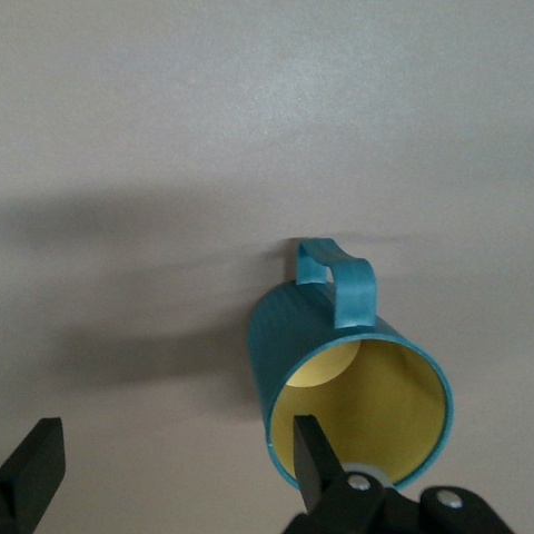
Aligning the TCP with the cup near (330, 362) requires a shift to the right.
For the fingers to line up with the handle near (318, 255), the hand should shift 7 centimetres right.
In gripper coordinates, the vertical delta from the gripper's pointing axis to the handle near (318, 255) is 6 centimetres up.
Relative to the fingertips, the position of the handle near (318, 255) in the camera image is higher.
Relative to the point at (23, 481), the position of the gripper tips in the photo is higher.
